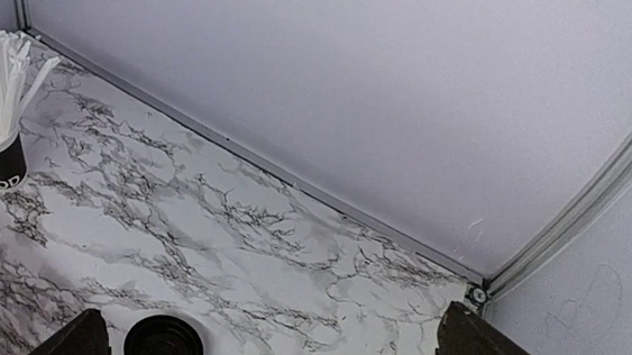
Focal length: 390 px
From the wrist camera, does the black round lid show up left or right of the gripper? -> left
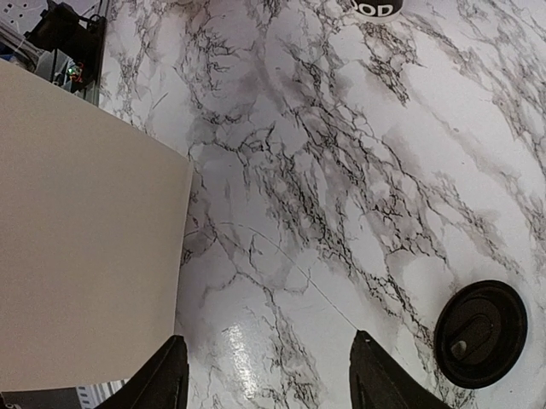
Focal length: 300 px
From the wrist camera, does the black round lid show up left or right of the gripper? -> right
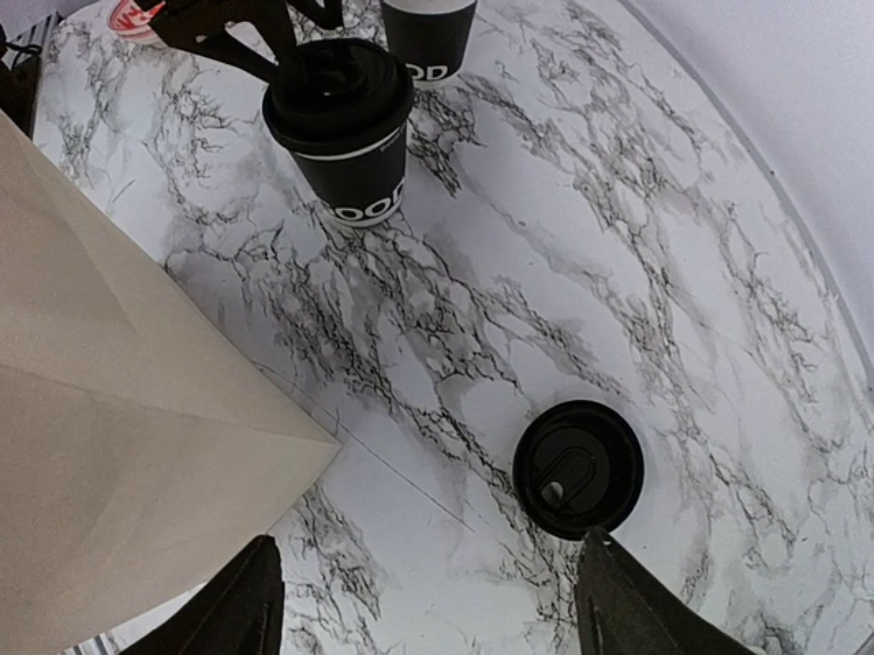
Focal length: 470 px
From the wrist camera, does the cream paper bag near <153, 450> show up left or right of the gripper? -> left
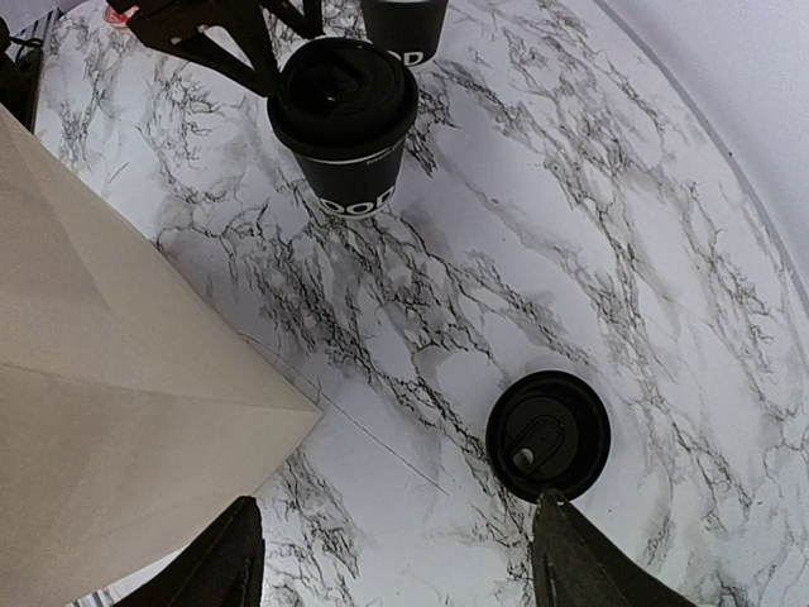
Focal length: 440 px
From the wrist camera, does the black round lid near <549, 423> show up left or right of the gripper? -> right
